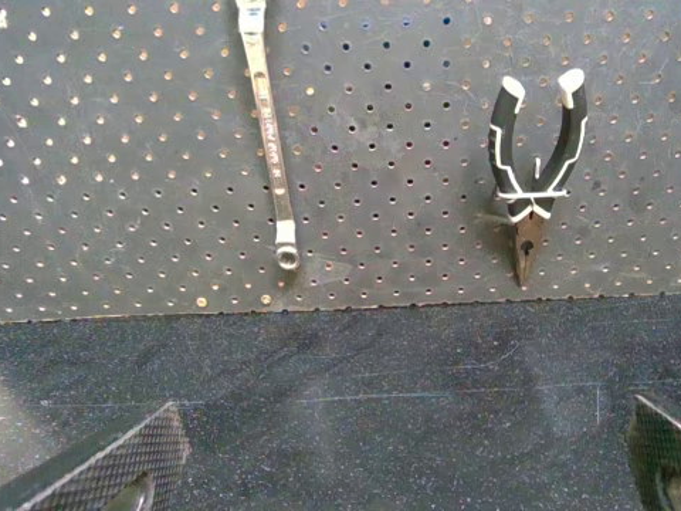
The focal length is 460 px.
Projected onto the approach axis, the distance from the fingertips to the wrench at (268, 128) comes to 23.6 cm.
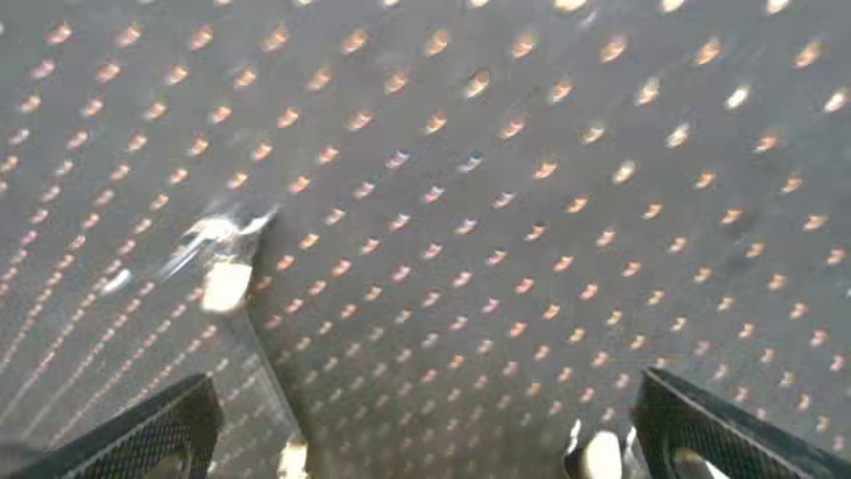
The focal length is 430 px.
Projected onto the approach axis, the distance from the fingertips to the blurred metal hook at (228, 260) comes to 8.4 cm.
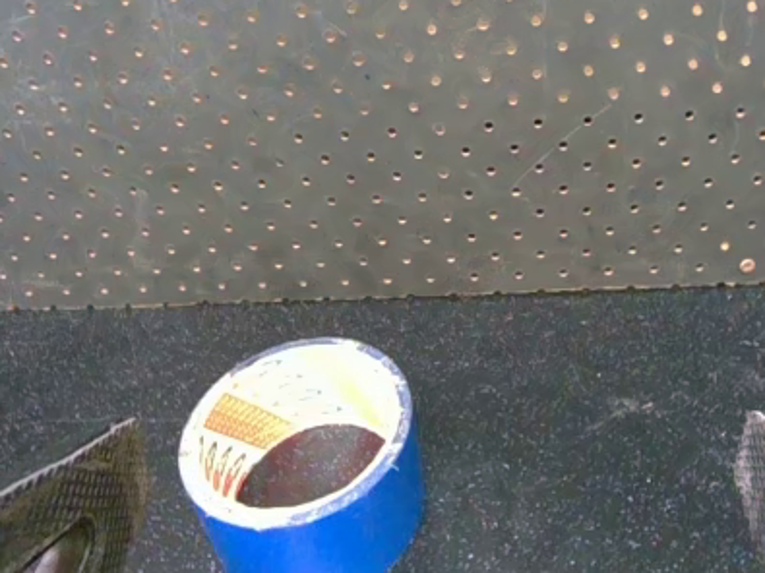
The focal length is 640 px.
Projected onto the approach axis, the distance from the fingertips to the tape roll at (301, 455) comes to 13.0 cm.
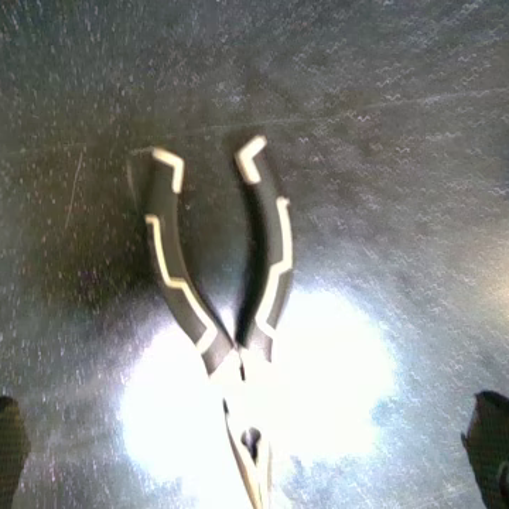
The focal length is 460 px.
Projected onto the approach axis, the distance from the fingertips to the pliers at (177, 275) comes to 9.3 cm.
